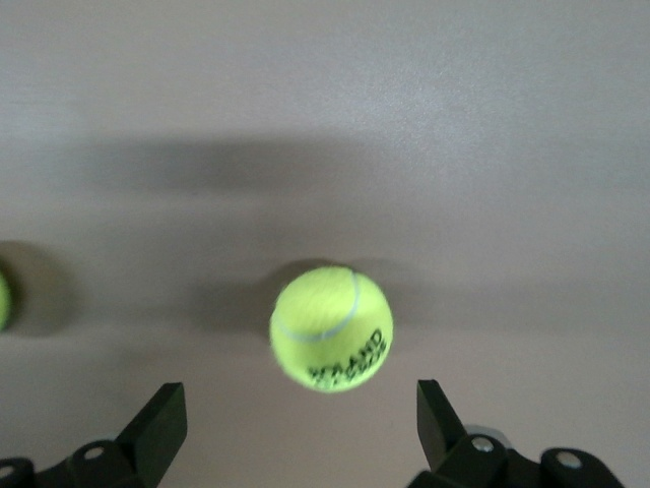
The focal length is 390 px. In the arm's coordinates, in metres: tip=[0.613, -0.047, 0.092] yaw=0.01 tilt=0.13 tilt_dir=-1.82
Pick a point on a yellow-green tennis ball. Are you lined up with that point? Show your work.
Yellow-green tennis ball: at (332, 317)
Going straight down, the gripper lands at: (306, 352)
Offset right in the image ≈ 0.013 m
Offset up in the image ≈ 0.017 m
Image right, in the arm's axes = (cos(yaw), sin(yaw)) = (cos(0.01), sin(0.01)) = (1.000, 0.010)
Image up, in the arm's axes = (-sin(yaw), cos(yaw)) = (-0.010, 1.000)
Move = offset right × image right + offset up × image up = 0.013 × (1.000, 0.010) + 0.017 × (-0.010, 1.000) = (0.013, 0.017) m
Goal = tip + move = (0.613, -0.047) + (0.013, 0.017) = (0.626, -0.030) m
Length of the move = √(0.013² + 0.017²) = 0.021 m
Lined up (within 0.02 m)? 0.021 ≥ 0.02, so no
